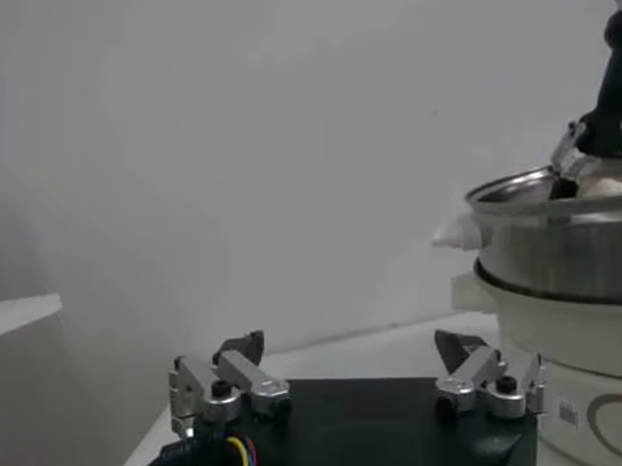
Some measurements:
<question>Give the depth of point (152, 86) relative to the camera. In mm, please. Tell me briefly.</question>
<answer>Measured from the camera, point (152, 86) is 683 mm away.</answer>
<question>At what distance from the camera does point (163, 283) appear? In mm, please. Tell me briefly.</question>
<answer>The depth of point (163, 283) is 735 mm.</answer>
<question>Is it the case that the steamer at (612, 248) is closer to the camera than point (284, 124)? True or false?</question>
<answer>true</answer>
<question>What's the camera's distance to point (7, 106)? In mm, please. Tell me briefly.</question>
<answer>The z-distance from the camera to point (7, 106) is 706 mm.</answer>
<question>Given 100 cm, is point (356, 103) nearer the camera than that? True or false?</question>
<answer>true</answer>
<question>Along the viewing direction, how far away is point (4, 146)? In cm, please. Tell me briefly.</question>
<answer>Looking through the camera, point (4, 146) is about 71.7 cm away.</answer>
